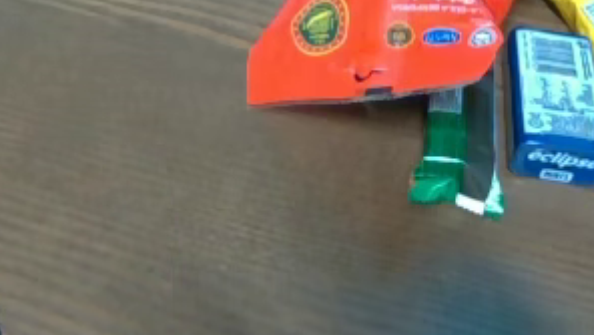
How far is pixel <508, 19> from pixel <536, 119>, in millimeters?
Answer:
Approximately 97 mm
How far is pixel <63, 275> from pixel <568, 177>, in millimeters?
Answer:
Approximately 207 mm
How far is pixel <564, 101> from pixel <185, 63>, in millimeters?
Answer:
Approximately 175 mm
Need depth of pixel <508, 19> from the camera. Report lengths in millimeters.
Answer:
Approximately 345 mm
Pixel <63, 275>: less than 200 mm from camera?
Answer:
No
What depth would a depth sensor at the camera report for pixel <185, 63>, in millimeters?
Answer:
Approximately 316 mm
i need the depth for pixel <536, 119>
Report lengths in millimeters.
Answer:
Approximately 270 mm
